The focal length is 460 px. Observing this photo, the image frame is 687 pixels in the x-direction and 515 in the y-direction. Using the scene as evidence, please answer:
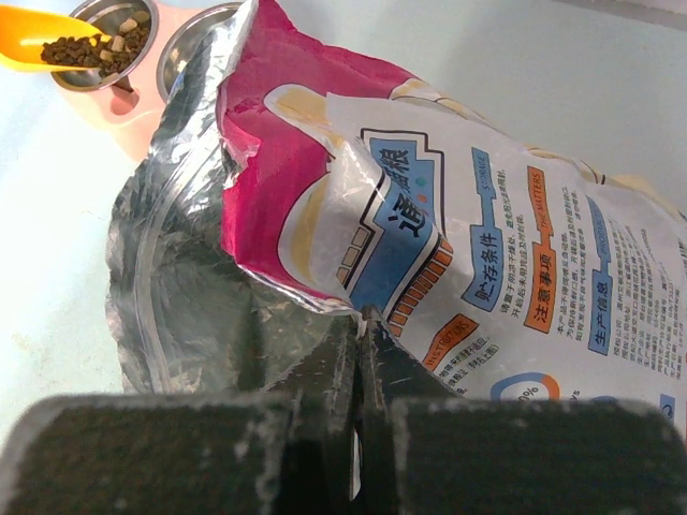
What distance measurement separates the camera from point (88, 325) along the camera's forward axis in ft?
1.506

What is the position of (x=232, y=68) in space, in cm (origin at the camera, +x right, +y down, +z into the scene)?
(-3.3, -5.6, 13.7)

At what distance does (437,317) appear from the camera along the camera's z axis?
0.514 feet

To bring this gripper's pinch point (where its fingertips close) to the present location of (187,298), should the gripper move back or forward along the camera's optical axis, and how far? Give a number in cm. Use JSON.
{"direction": "forward", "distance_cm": 5.2}

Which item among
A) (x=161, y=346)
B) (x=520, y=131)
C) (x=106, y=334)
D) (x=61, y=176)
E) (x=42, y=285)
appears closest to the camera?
(x=161, y=346)

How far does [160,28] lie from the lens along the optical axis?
48.4 centimetres

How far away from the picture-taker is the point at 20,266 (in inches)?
19.84

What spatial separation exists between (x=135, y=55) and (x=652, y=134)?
50.3 centimetres

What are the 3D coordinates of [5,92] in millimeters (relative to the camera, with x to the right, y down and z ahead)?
(-428, -209, 596)

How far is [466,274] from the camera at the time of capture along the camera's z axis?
0.147 metres

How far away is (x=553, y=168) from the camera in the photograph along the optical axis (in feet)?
0.628

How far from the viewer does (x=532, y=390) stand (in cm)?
16.5

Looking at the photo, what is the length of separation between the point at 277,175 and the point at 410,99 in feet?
0.226

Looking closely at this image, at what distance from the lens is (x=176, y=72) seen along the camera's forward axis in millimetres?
469

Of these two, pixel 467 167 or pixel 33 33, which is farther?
pixel 33 33

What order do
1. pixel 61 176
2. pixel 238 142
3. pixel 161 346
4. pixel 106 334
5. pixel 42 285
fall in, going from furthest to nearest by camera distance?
pixel 61 176
pixel 42 285
pixel 106 334
pixel 161 346
pixel 238 142

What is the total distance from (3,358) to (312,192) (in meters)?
0.489

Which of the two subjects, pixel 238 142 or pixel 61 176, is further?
pixel 61 176

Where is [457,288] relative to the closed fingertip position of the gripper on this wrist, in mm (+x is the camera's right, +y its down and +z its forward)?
(33, -8, 1)

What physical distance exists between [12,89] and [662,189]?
73.2 cm

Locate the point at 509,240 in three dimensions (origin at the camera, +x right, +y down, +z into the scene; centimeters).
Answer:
(5.8, -0.6, 16.0)

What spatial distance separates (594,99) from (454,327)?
340 millimetres

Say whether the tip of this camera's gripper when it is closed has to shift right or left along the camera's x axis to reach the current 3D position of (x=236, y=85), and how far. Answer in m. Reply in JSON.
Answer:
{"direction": "left", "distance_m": 0.035}

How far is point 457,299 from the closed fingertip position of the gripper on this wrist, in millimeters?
34

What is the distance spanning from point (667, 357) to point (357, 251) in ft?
0.510

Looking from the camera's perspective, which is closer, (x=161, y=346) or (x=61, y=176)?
(x=161, y=346)

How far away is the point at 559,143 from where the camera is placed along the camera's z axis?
1.284 ft
